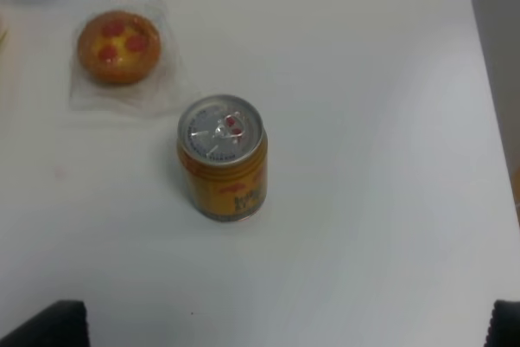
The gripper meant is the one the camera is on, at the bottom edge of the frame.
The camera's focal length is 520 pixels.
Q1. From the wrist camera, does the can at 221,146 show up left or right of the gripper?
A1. left

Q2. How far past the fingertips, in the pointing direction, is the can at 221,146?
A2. 249 millimeters

